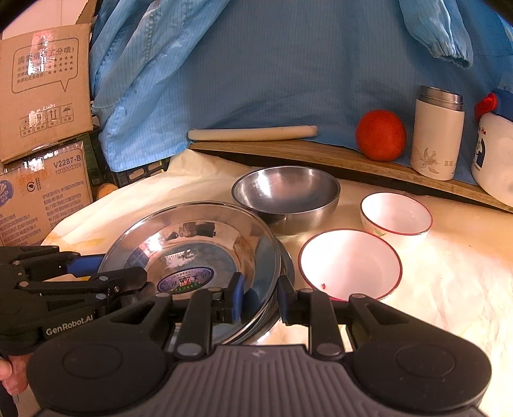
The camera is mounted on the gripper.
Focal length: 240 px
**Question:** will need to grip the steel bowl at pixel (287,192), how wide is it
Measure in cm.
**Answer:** Around 11.1 cm

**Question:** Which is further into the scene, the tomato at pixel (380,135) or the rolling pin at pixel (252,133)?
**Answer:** The rolling pin

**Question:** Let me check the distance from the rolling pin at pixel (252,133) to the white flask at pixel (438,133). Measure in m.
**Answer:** Around 0.280 m

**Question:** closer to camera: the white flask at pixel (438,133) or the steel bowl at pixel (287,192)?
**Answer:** The white flask

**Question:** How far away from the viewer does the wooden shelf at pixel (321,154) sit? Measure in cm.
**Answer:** Around 31.3 cm

